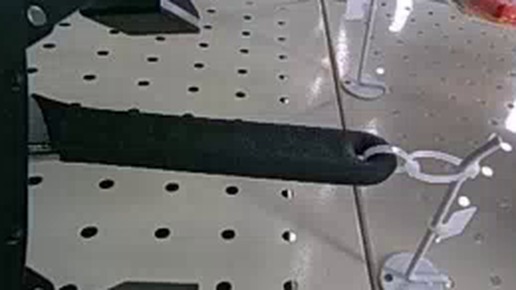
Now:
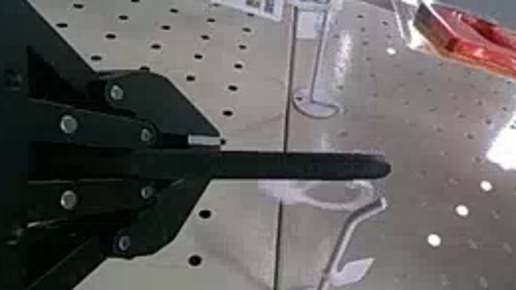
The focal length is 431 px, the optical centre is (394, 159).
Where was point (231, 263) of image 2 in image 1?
[322, 236]
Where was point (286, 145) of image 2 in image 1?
[345, 127]
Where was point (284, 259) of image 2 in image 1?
[369, 229]
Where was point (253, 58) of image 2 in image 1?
[294, 49]
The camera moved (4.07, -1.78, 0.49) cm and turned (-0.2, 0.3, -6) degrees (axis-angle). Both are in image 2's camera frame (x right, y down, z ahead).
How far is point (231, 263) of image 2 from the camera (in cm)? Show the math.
Same point in image 1: (322, 236)
Lens distortion: small
With the camera's turn undone = (322, 236) rotated by (0.2, -0.3, 6) degrees = (312, 226)
Disparity in x = 312 - 231 = 81 px
Pixels from centre = 312 - 394 = -82 px
Depth = (focal length × move right - pixels from centre × move ahead) / disparity = (431 × 4.07 - (-82) × 0.49) / 81 = (1754.17 - (-40.18)) / 81 = 1794.35 / 81 = 22.2 cm
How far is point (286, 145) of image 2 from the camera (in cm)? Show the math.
Same point in image 1: (345, 127)
Lens distortion: small
With the camera's turn undone = (345, 127) rotated by (0.2, -0.3, 6) degrees = (346, 120)
Disparity in x = 346 - 286 = 60 px
Pixels from centre = 346 - 394 = -48 px
Depth = (focal length × move right - pixels from centre × move ahead) / disparity = (431 × 4.07 - (-48) × 0.49) / 60 = (1754.17 - (-23.52)) / 60 = 1777.69 / 60 = 29.6 cm
